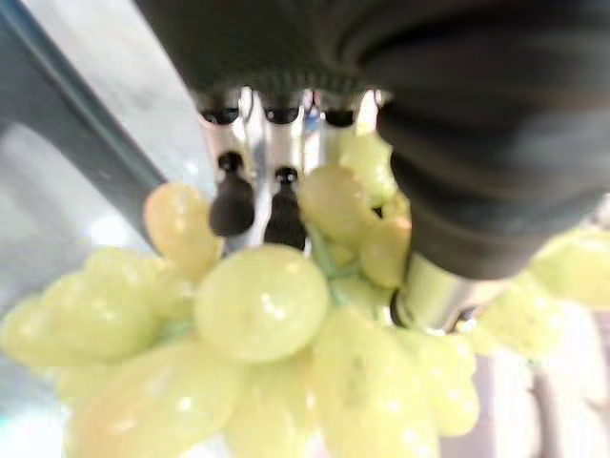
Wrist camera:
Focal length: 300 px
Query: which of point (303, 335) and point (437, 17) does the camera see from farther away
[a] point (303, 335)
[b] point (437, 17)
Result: [a]
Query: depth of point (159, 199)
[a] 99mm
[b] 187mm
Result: [a]
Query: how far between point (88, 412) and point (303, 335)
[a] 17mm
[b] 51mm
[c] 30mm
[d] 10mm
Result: [b]
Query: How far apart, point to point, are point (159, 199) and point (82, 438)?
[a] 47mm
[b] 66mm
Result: [b]
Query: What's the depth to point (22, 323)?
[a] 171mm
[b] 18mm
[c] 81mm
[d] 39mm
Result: [c]
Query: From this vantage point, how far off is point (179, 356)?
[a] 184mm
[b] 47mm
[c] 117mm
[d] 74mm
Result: [d]
